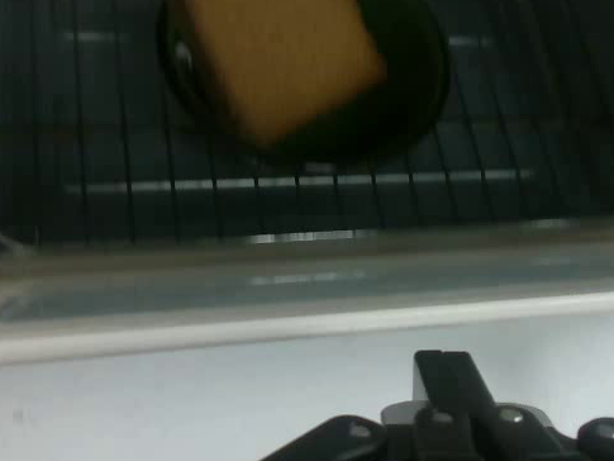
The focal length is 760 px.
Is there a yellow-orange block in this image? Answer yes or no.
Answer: Yes
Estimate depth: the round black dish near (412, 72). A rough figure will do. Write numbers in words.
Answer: Forty-seven centimetres
